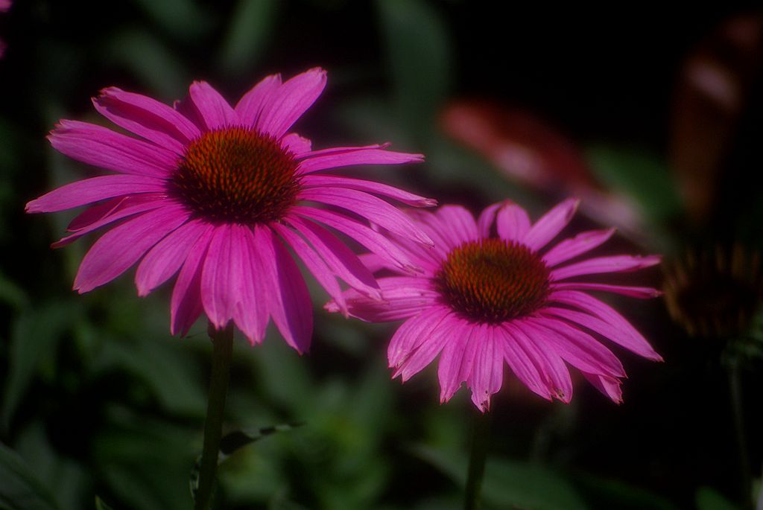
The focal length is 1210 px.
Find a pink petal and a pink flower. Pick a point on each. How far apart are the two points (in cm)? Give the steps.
Pink petal: pixel (95, 192), depth ≈ 29.7 cm
Pink flower: pixel (228, 205), depth ≈ 30.8 cm
Difference across the image ≈ 3.1 cm
Depth difference = 30.8 − 29.7 = 1.1 cm
Total distance = √(difference across the image² + depth difference²) = √(3.1² + 1.1²) = 3.3 cm
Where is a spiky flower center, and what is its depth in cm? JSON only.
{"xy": [237, 176], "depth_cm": 30.5}
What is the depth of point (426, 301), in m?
0.33
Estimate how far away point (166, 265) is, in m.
0.29
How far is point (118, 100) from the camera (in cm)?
31.7
